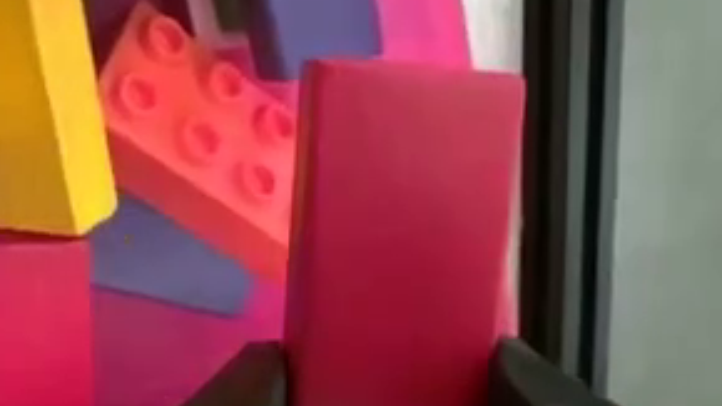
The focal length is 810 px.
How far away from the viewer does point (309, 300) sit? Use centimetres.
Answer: 9.5
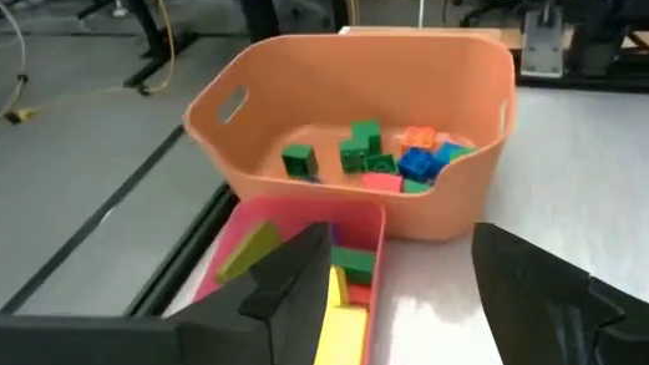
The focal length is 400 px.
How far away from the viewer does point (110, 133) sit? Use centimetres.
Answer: 225.1
